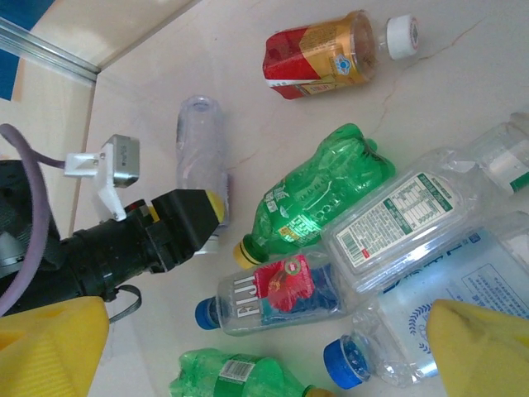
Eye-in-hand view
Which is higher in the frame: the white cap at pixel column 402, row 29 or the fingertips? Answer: the white cap at pixel column 402, row 29
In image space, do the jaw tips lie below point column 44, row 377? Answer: no
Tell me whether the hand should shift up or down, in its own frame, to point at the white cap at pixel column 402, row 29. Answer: up
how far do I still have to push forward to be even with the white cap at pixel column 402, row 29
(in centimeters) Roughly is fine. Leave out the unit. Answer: 21
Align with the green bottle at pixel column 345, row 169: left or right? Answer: right
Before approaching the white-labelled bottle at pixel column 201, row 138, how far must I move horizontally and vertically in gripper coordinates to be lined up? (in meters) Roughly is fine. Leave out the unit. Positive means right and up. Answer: -0.08, -0.04
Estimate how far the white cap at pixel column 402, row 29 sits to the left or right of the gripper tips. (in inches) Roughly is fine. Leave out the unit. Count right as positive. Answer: 4
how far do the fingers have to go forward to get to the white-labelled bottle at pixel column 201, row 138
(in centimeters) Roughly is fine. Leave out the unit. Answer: 31
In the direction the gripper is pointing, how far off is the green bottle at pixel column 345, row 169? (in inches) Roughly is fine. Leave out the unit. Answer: 6
